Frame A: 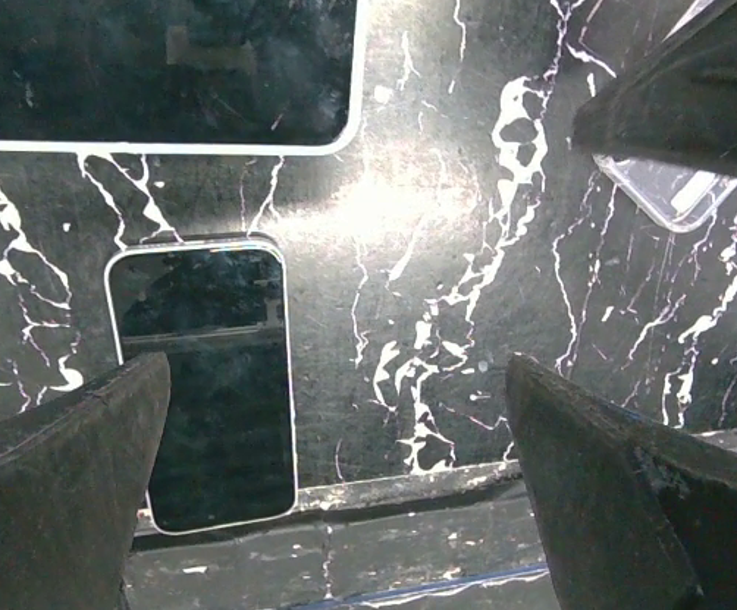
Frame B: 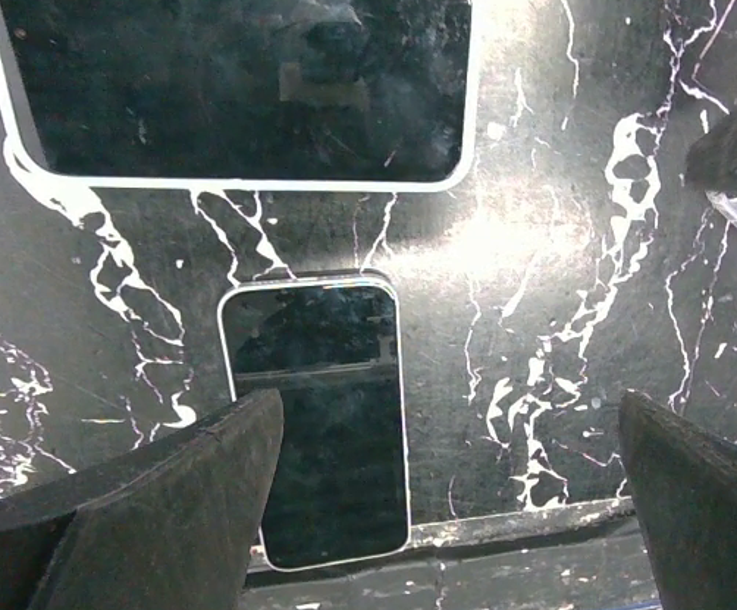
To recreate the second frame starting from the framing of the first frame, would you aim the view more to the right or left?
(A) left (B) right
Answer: A
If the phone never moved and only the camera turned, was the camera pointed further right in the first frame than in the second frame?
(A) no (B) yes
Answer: B
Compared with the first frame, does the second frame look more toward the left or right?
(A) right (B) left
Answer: B
